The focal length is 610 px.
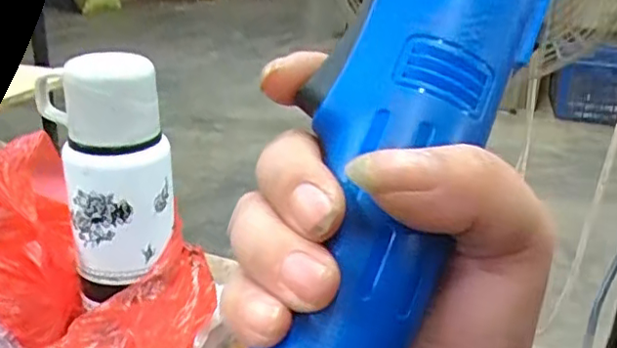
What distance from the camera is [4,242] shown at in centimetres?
49.9

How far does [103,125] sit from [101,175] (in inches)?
1.29

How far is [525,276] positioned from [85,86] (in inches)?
12.41

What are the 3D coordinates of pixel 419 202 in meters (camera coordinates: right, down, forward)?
(0.024, 0.006, 0.130)

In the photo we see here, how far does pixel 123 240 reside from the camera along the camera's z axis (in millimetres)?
419

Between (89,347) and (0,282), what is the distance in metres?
0.093

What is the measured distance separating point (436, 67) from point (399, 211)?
0.124 m

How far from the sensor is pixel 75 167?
1.310 feet

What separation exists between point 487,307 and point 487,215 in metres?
0.027

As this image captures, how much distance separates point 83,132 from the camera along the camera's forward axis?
0.397 m

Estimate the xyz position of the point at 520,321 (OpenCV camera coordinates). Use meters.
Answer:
(0.051, 0.036, 0.146)

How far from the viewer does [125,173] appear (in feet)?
1.305

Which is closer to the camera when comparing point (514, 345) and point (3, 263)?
point (514, 345)

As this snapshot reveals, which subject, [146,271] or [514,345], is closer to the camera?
[514,345]

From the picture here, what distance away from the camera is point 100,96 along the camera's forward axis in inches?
15.02

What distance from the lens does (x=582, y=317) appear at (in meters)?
2.052

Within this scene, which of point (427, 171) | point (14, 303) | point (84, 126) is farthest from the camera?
point (14, 303)

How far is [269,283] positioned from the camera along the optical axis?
139mm

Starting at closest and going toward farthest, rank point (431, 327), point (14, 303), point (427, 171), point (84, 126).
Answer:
point (427, 171) < point (431, 327) < point (84, 126) < point (14, 303)

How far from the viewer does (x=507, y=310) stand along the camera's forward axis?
146 millimetres

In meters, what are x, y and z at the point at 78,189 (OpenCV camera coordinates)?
(-0.154, 0.010, 0.406)

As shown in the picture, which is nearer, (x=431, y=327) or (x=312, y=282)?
(x=312, y=282)

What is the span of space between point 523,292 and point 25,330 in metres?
0.420
